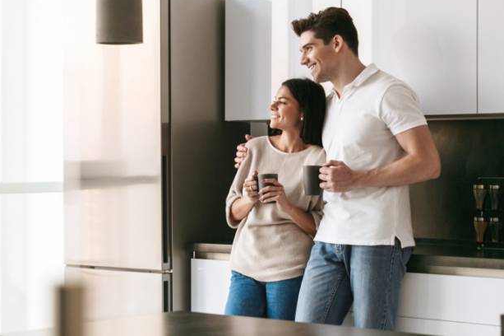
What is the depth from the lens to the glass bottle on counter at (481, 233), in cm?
348.0
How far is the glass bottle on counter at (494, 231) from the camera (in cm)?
345.7
